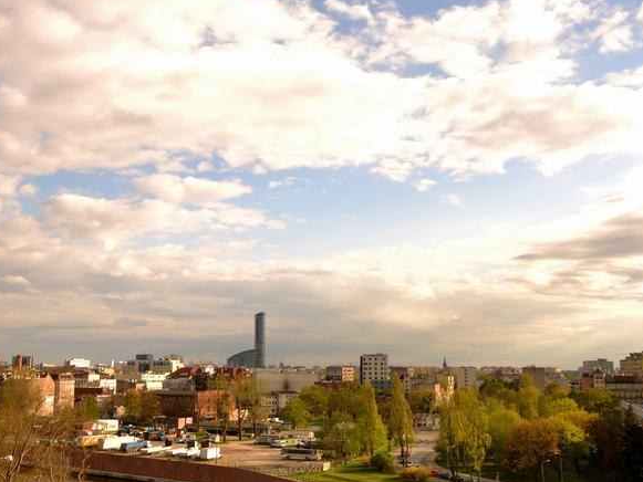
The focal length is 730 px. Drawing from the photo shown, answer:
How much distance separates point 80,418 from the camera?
2588 inches

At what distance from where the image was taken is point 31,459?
47.9 m

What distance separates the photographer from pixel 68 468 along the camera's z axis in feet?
161

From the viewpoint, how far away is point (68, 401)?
59624mm

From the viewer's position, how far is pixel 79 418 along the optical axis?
6274 cm

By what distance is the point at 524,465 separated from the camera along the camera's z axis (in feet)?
270

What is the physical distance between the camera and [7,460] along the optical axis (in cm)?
4477
